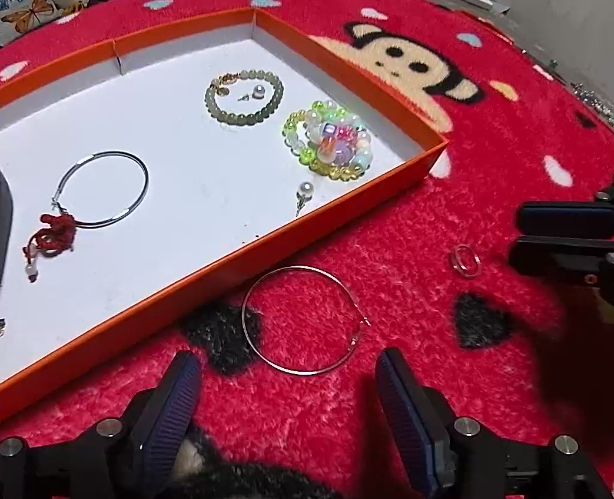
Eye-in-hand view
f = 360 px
[INFO] nearer the camera, the point at x=411, y=400 or the point at x=316, y=25: the point at x=411, y=400
[INFO] camera-to-point at x=194, y=222 distance: 0.16 m
[INFO] distance camera to the point at x=184, y=239: 0.15 m
[INFO] measured distance the point at x=316, y=25 to the point at x=411, y=400: 0.32 m
[INFO] the point at x=281, y=289 camera range: 0.15 m
[INFO] viewer distance to the point at x=261, y=276: 0.15 m
[INFO] measured depth of the point at x=338, y=364: 0.13 m
